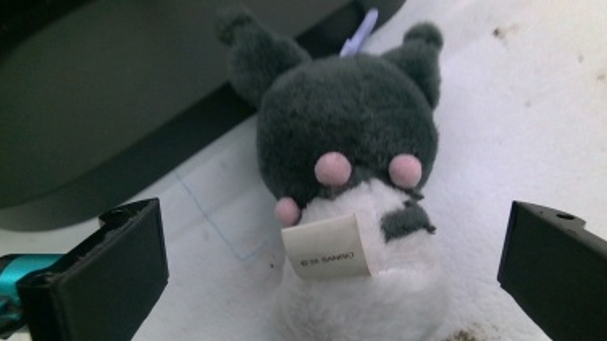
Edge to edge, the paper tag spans 1.7 cm.
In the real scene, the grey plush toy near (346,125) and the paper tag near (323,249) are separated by 4.1 cm, point to point.
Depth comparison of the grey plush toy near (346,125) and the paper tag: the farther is the grey plush toy.
